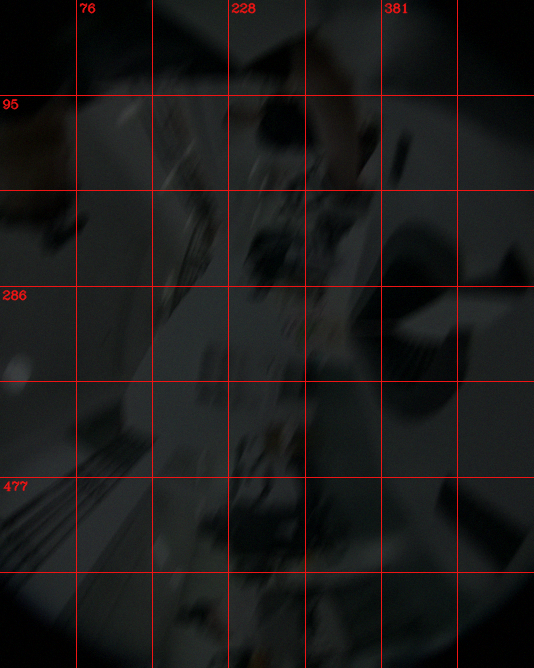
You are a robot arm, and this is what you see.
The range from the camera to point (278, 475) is 5.9 feet.
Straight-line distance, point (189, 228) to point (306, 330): 28.3 feet.
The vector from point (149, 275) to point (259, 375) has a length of 20.5 feet.
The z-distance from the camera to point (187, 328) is 9.0 feet.
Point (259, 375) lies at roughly 8.7 feet from the camera.
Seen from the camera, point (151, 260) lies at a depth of 17.4 feet.
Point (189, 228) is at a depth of 20.9 feet.
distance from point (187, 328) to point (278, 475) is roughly 9.0 feet
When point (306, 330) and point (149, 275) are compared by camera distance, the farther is point (149, 275).
